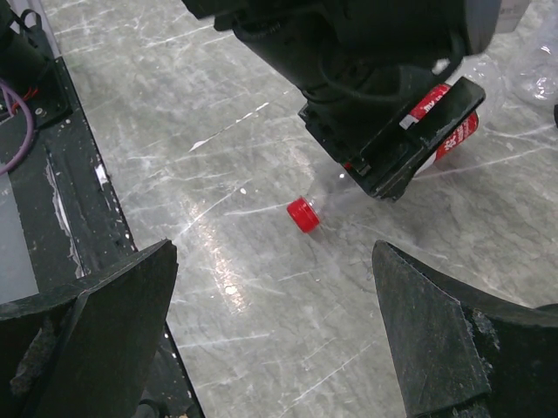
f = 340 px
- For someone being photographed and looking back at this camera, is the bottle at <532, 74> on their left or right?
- left
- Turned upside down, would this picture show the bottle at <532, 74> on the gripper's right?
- no
